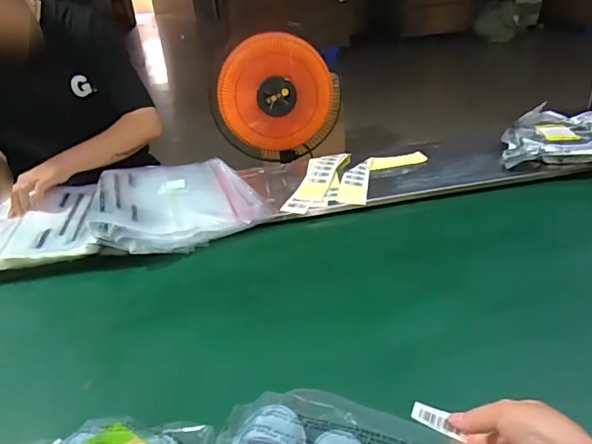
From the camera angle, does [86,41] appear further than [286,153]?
No

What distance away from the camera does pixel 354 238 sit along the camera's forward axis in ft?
2.76

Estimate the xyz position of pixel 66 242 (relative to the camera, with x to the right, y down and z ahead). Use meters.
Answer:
(-0.395, 0.036, 0.831)

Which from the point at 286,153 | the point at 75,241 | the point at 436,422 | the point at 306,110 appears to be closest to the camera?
the point at 436,422

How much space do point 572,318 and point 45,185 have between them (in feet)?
3.09

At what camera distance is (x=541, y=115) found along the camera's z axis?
1.10m

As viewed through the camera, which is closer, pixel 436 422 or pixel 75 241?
pixel 436 422

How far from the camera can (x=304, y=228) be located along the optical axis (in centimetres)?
85.8

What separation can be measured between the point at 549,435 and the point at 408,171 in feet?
2.32

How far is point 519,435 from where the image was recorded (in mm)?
368

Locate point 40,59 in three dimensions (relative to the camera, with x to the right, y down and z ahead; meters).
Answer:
(-0.555, -0.351, 1.045)

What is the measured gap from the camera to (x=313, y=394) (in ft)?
1.72

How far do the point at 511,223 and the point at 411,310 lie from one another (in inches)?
15.20

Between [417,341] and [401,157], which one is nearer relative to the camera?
[417,341]

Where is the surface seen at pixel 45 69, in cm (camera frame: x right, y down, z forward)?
(-55.3, -33.6, 106.3)

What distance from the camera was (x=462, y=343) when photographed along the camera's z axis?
0.63m

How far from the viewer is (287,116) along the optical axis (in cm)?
116.1

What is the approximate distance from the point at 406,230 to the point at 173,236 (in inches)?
16.29

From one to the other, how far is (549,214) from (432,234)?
275 millimetres

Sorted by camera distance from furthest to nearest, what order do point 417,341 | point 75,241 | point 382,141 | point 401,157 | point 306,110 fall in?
point 382,141
point 306,110
point 401,157
point 75,241
point 417,341

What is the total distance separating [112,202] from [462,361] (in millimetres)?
632

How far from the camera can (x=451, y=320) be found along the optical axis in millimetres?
663

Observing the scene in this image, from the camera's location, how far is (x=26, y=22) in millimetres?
982
